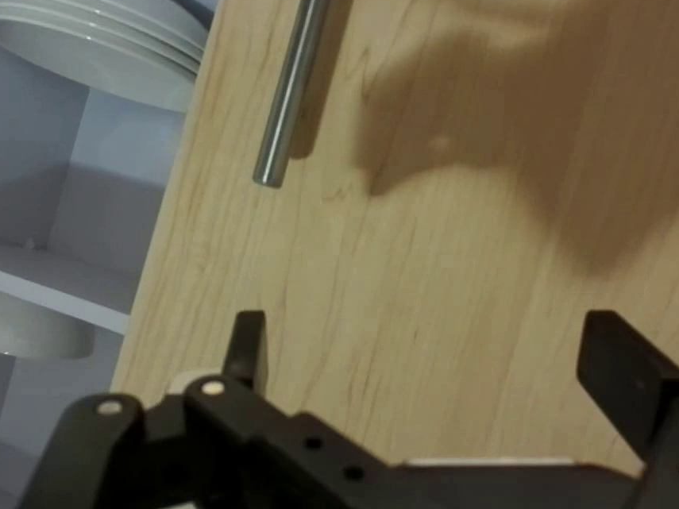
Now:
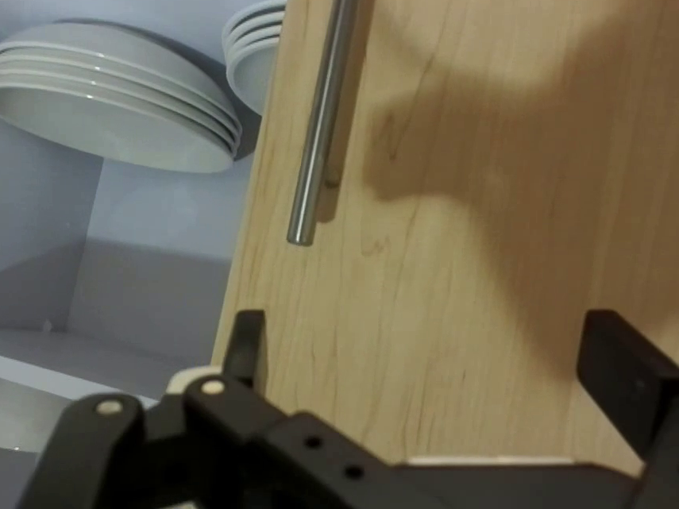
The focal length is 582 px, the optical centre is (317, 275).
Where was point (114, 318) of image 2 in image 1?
[94, 241]
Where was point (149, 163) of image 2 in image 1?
[136, 98]
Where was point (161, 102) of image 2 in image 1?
[156, 48]
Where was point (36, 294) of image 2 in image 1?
[21, 214]
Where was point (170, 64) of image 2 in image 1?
[166, 12]
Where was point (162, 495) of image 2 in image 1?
on the gripper
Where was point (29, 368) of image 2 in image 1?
[24, 284]
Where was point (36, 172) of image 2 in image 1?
[25, 96]
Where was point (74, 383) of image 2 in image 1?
[65, 301]
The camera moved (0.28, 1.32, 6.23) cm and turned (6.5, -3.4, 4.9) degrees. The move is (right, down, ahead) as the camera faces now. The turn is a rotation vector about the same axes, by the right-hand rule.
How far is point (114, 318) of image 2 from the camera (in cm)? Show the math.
In image 1: (94, 241)
Lens distortion: small
With the camera's turn undone = (94, 241) rotated by (-6.5, 3.4, -4.9) degrees = (133, 324)
Disparity in x = 133 - 114 = 19 px
Pixels from centre = 133 - 317 = -184 px
Depth = (focal length * move right - pixels from centre * move ahead) / disparity = (582 * 0.28 - (-184) * 6.23) / 19 = (162.96 - (-1146.32)) / 19 = 1309.28 / 19 = 68.9 cm
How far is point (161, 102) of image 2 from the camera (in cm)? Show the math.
In image 1: (156, 48)
Lens distortion: small
With the camera's turn undone = (156, 48) rotated by (-6.5, 3.4, -4.9) degrees = (182, 136)
Disparity in y = 136 - 102 = 34 px
Pixels from centre = 136 - 275 = -139 px
Depth = (focal length * move down - pixels from centre * move ahead) / disparity = (582 * 1.32 - (-139) * 6.23) / 34 = (768.24 - (-865.97)) / 34 = 1634.21 / 34 = 48.1 cm
